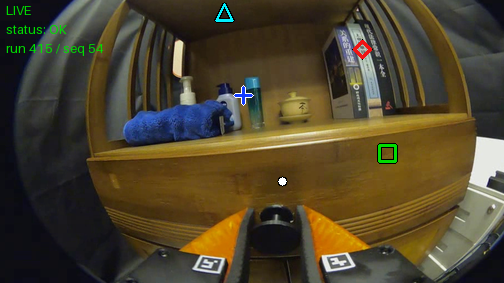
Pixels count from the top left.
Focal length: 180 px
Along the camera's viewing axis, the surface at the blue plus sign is 53.7 cm out.
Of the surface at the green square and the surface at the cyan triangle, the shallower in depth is the surface at the green square.
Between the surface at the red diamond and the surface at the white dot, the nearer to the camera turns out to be the surface at the white dot.
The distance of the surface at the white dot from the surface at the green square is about 10.3 cm.
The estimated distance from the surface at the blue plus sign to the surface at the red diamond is 36.5 cm.
